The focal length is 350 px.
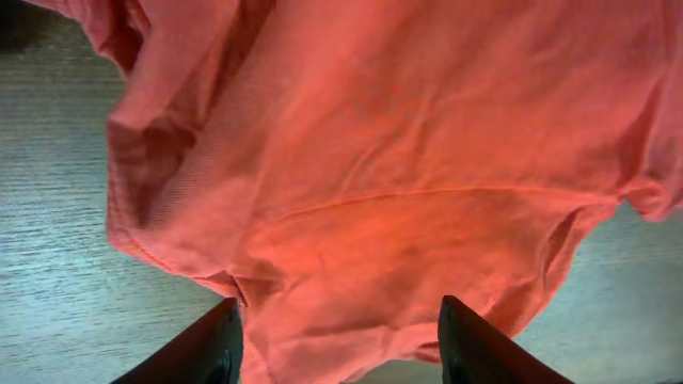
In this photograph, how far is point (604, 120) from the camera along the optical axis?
156mm

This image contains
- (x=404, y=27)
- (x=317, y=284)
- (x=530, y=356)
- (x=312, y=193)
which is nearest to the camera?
(x=530, y=356)

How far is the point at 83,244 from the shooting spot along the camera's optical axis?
0.148m

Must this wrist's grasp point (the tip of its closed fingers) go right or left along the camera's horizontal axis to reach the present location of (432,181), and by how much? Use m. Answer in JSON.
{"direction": "right", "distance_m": 0.041}

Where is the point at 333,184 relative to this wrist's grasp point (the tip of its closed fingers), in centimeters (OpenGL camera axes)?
(-0.3, 3.7, -5.1)

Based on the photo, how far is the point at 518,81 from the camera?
0.466ft

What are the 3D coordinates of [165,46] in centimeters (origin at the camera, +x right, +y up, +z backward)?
(-5.8, 4.8, -11.3)

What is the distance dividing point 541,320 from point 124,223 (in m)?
0.243

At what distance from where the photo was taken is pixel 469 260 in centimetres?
17.9

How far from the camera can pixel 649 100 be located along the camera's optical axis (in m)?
0.155

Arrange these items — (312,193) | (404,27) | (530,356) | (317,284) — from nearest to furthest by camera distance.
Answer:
(530,356) < (404,27) < (312,193) < (317,284)

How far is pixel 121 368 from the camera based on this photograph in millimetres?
182

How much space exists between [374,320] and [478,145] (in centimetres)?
10.3

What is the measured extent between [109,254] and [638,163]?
25.3 cm

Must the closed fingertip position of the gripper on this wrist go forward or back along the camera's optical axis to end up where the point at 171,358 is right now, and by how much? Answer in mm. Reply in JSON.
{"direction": "back", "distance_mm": 33}

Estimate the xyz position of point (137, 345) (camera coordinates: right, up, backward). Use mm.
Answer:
(-106, -79, -177)

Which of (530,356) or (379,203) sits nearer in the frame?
(530,356)

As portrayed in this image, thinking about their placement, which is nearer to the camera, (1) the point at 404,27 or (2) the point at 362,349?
(1) the point at 404,27

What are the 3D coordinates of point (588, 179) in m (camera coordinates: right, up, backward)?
(0.119, 0.006, -0.166)

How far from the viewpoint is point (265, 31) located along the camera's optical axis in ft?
0.388

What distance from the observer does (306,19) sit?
11.9cm

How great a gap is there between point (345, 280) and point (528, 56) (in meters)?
0.127

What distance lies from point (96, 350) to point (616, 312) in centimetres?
31.7

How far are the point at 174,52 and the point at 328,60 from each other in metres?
0.052

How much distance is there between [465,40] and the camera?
129mm

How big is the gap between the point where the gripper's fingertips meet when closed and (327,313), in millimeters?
87

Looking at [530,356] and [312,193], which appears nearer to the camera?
[530,356]
